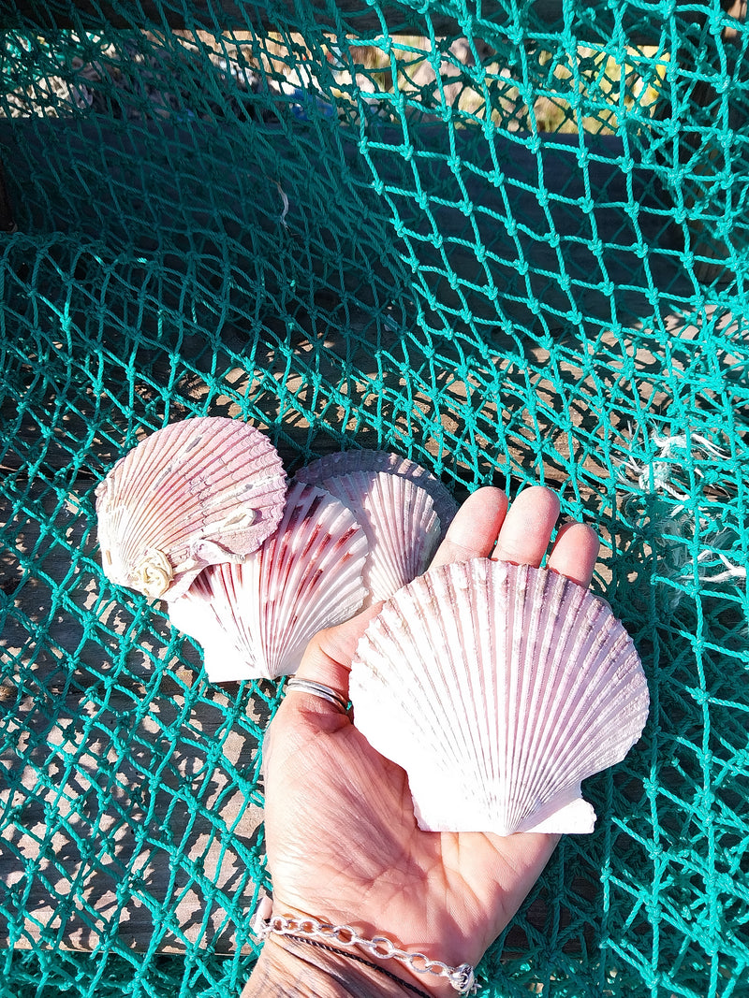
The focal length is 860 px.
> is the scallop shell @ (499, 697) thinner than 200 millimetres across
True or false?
True
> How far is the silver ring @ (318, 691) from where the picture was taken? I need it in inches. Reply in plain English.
The z-distance from the camera to the silver ring @ (318, 691) is 11.2 inches.
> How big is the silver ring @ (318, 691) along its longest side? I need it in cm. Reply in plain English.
The real-world length of the silver ring @ (318, 691) comes to approximately 2.1 centimetres.
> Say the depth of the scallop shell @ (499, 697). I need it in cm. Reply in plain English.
From where the picture was taken, the scallop shell @ (499, 697) is about 27.3 centimetres away.
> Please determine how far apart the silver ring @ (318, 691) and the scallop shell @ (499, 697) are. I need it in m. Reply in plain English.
The distance of the silver ring @ (318, 691) from the scallop shell @ (499, 697) is about 0.060 metres.
